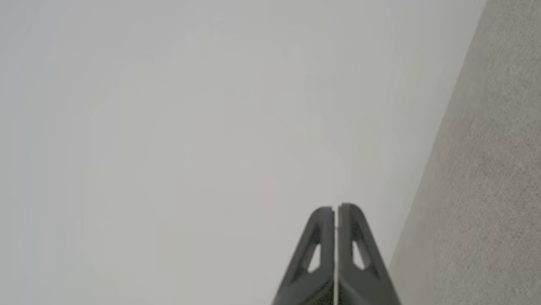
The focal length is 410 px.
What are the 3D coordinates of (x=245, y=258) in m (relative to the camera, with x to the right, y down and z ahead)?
(-0.036, 0.165, 0.647)

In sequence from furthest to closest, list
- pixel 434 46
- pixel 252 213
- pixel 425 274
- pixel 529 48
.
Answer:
pixel 252 213, pixel 434 46, pixel 425 274, pixel 529 48

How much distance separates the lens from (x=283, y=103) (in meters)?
0.534

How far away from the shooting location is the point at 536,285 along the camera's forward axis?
0.203 metres

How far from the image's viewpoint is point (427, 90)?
511 mm

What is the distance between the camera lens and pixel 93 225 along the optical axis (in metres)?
0.623

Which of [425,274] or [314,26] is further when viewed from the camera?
[314,26]

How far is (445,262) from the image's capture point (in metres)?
0.323

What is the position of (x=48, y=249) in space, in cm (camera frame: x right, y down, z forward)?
(-32.0, 14.1, 64.0)

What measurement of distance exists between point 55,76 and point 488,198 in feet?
1.656

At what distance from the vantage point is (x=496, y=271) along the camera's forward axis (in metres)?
0.243

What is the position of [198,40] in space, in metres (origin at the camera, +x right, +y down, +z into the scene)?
(-0.086, -0.135, 0.509)

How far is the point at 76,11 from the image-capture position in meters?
0.496

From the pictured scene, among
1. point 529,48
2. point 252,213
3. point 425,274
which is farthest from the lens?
point 252,213

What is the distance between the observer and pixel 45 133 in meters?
0.567

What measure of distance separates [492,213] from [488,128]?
0.065 meters

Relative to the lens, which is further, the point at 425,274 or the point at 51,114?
the point at 51,114

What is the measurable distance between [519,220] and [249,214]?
42.8 cm

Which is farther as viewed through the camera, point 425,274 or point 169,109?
point 169,109

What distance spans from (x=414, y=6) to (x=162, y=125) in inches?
13.97

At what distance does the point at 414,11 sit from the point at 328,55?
0.380 feet

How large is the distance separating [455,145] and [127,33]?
39.4cm

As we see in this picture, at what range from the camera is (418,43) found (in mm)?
487
